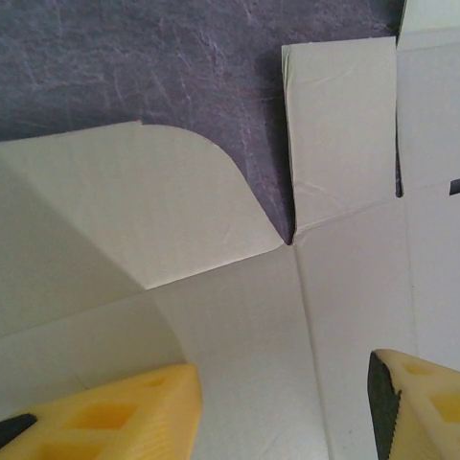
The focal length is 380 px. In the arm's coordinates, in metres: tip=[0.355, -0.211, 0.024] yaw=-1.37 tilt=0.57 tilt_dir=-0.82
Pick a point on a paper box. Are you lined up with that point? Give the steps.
Paper box: at (131, 254)
Where the gripper would land: (262, 351)
Gap right in the picture: about -0.031 m
Gap up in the picture: about 0.032 m
Picture right, in the arm's axes = (cos(yaw), sin(yaw)) = (cos(-1.37), sin(-1.37)) = (0.199, -0.980)
Picture up, in the arm's axes = (-sin(yaw), cos(yaw)) = (0.980, 0.199)
Move = gap right * picture right + gap up * picture up = -0.031 * (0.199, -0.980) + 0.032 * (0.980, 0.199) = (0.025, 0.037) m
New position = tip + move = (0.355, -0.211) + (0.025, 0.037) = (0.380, -0.174) m
Distance to move = sqrt(0.025^2 + 0.037^2) = 0.045 m
Lined up (within 0.02 m)? 0.045 >= 0.02, so no
